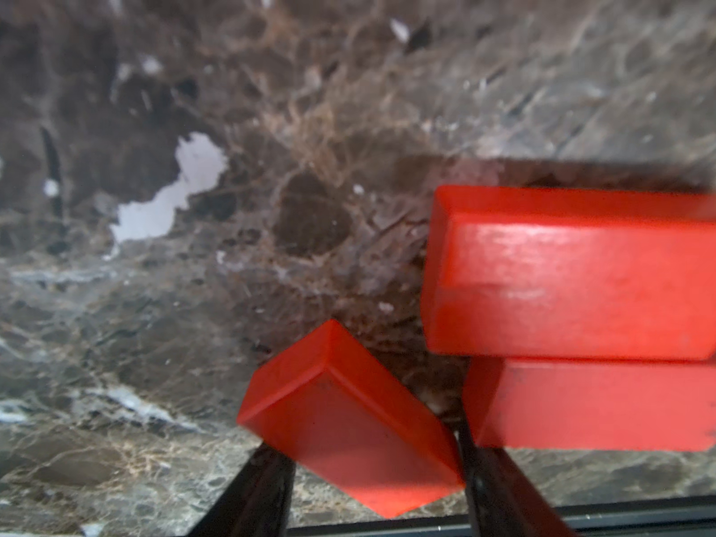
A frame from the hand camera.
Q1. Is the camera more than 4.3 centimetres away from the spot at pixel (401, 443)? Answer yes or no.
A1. Yes.

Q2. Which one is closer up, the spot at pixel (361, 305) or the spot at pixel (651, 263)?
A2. spot at pixel (651, 263)

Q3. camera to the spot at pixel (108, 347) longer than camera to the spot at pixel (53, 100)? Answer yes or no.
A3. Yes.

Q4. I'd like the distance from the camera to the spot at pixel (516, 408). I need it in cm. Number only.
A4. 6.6

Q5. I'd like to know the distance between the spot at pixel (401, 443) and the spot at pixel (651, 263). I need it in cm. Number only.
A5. 6.1

